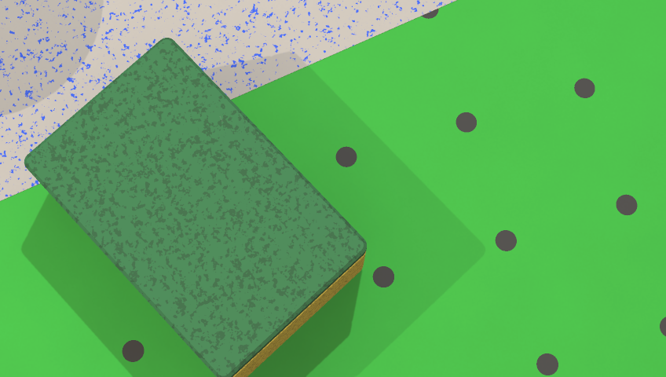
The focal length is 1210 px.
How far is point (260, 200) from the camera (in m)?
0.358
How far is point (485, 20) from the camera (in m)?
0.412
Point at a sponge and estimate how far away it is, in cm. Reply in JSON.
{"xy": [199, 210], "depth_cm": 35.7}
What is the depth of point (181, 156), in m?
0.361
